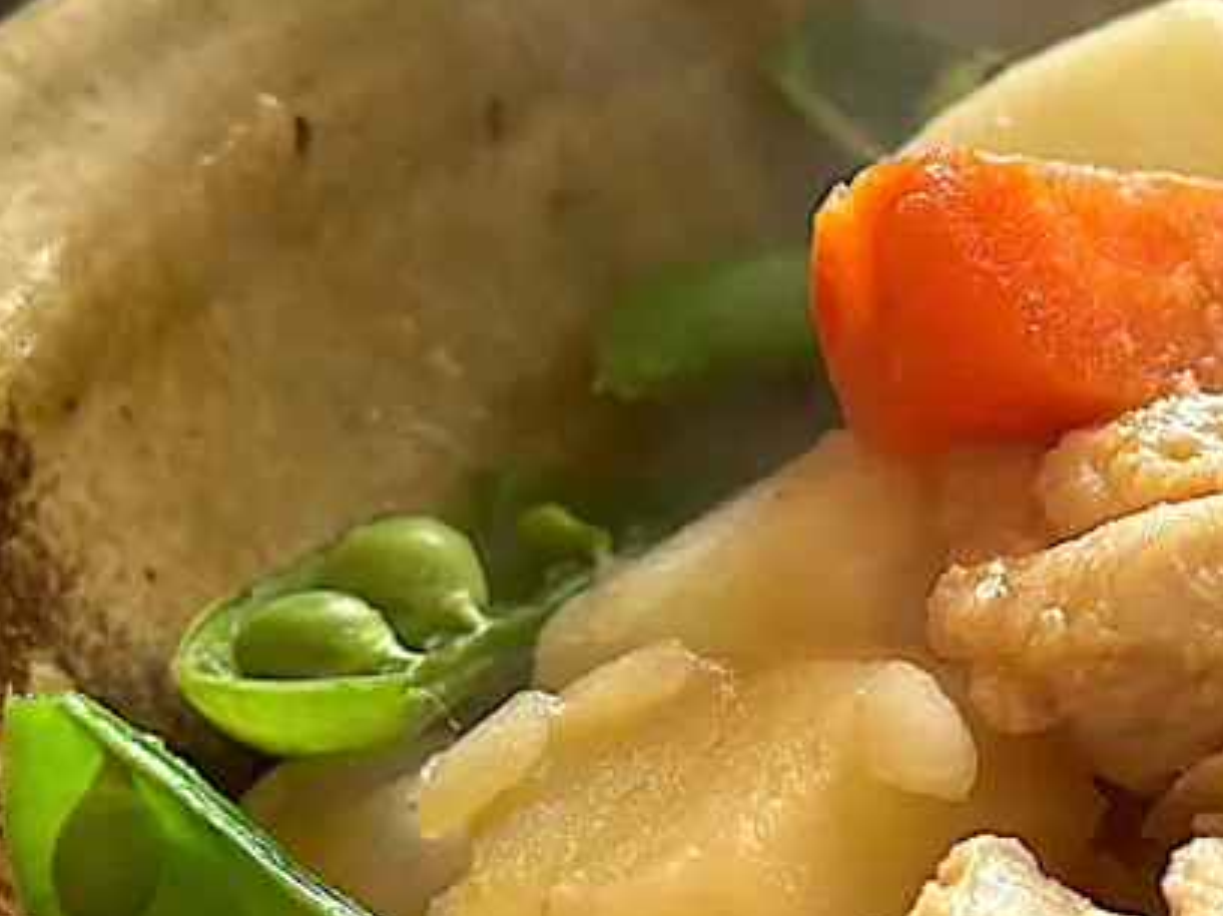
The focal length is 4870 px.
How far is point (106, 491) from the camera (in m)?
0.297
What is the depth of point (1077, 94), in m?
0.310
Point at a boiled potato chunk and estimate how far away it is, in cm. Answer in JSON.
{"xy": [719, 839], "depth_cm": 26.8}
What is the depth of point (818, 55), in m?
0.336
